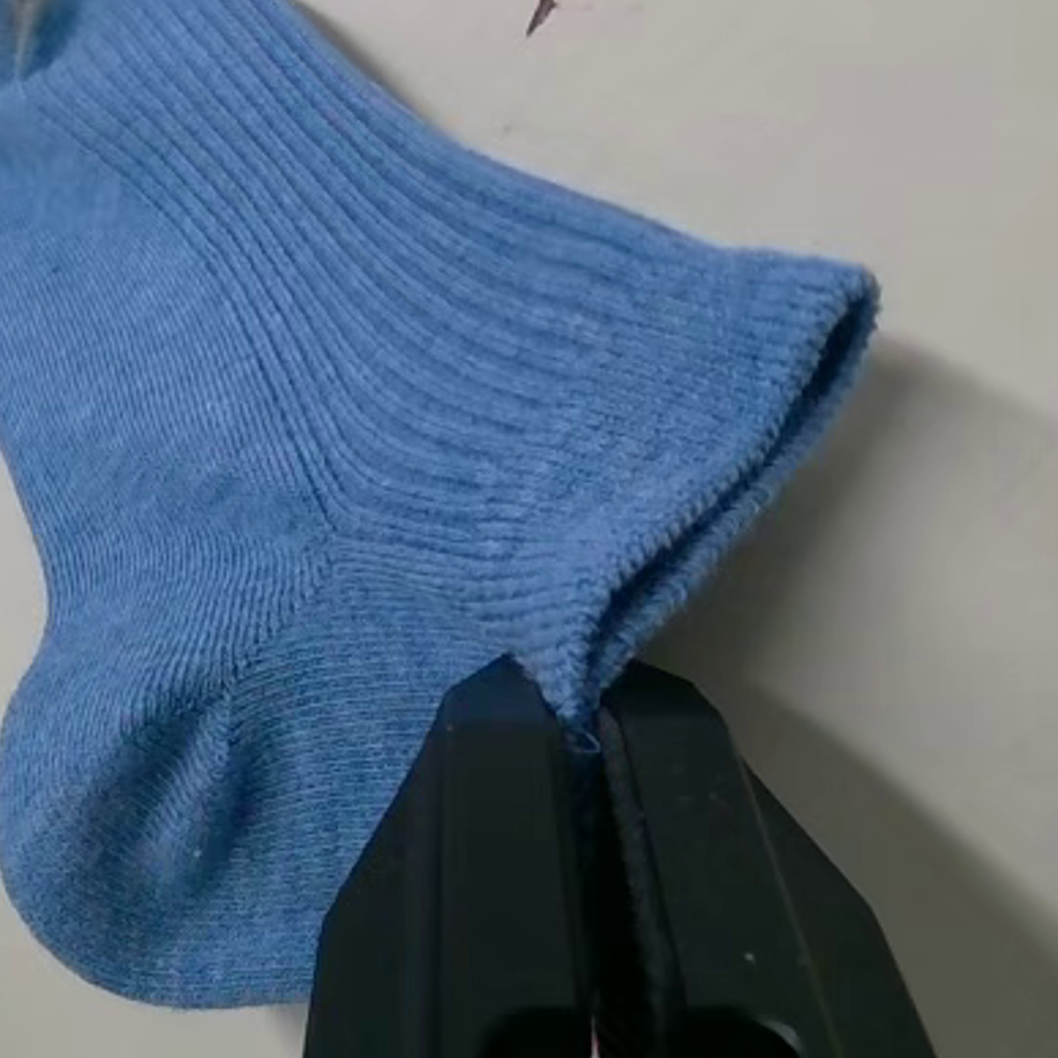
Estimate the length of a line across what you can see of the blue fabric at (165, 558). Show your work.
Actual size ≈ 10.6 cm
Edge pixels: (3, 873), (398, 108)
Size in the image = √((398 - 3)² + (873 - 108)²) = 861 px
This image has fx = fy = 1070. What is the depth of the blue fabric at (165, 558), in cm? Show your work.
Depth = focal length × actual size / size in the image = 1070 × 10.6 / 861 = 13.2 cm
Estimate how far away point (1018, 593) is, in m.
0.09
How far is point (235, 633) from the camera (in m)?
0.12
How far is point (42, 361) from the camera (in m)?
0.17
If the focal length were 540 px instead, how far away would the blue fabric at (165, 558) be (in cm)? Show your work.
Depth = focal length × actual size / size in the image = 540 × 10.6 / 861 = 6.6 cm
